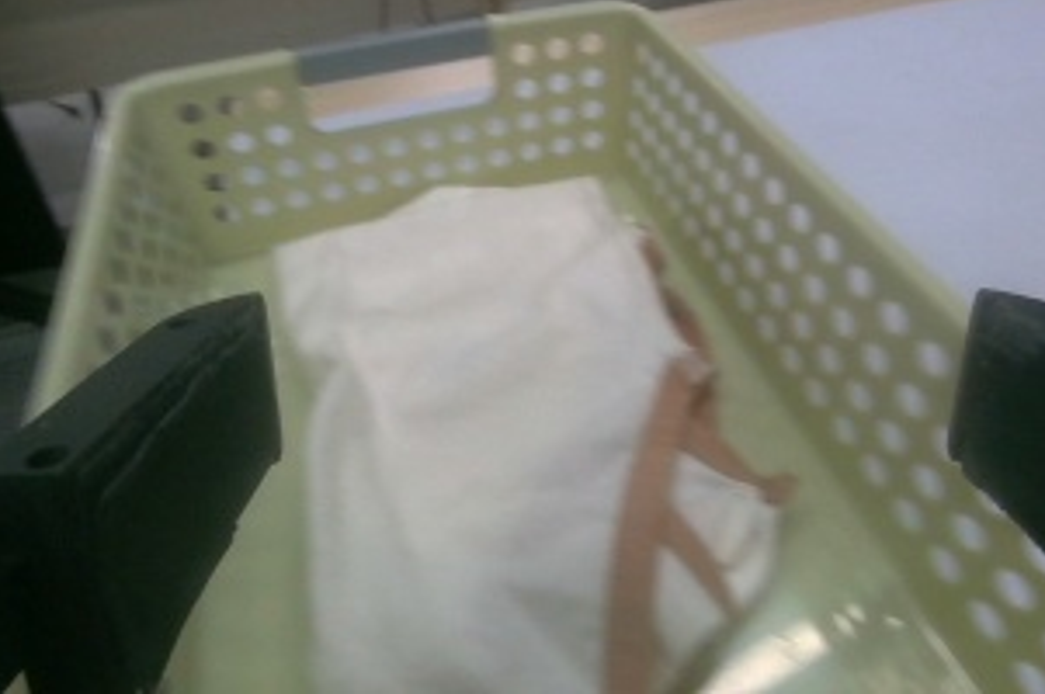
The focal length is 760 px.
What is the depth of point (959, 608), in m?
0.19
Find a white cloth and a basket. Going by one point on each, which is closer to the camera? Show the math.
White cloth: pixel (477, 317), depth ~ 27.8 cm
Basket: pixel (921, 602), depth ~ 20.5 cm
Comparison: 20.5 < 27.8
Answer: basket
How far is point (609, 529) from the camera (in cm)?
21.1
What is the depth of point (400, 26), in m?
1.45
